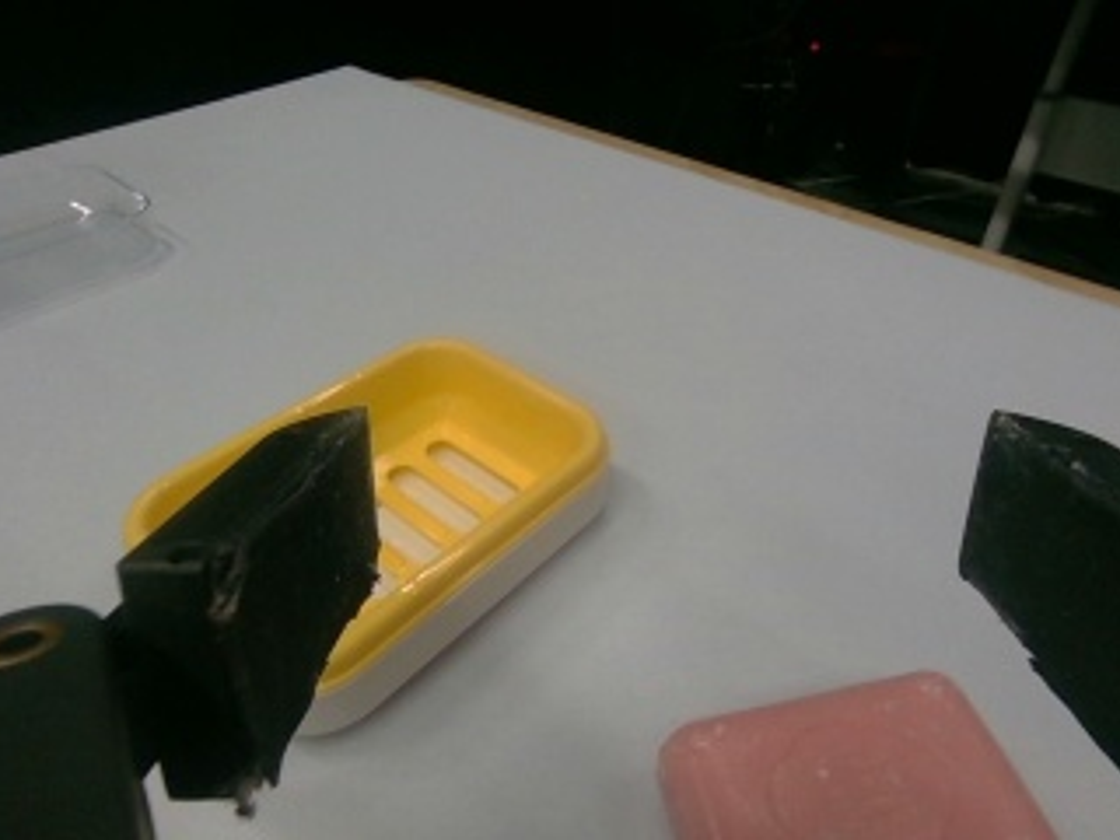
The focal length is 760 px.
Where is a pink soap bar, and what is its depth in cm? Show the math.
Position in the image: (866, 761)
Edge pixels: (663, 756), (1006, 756)
Size in the image = 1006 − 663 = 343 px
Physical size ≈ 7.9 cm
Depth = focal length × physical size / size in the image = 760 × 7.9 / 343 = 17.5 cm
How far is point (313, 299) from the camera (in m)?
0.371
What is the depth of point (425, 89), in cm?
62.4
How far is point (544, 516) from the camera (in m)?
0.225
